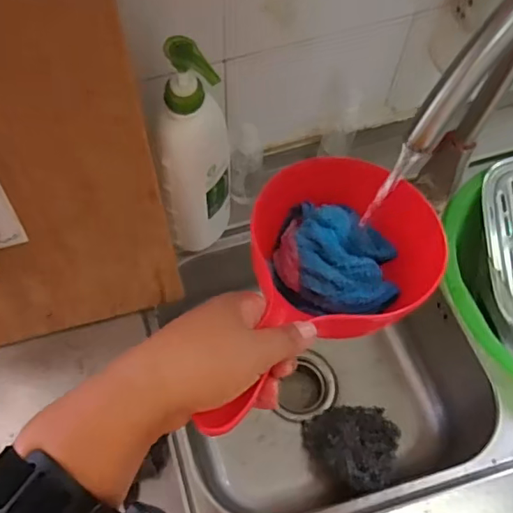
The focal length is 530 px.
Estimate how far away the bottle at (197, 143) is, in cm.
54.7
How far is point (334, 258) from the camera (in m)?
0.418
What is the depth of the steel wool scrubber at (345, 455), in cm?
69.5
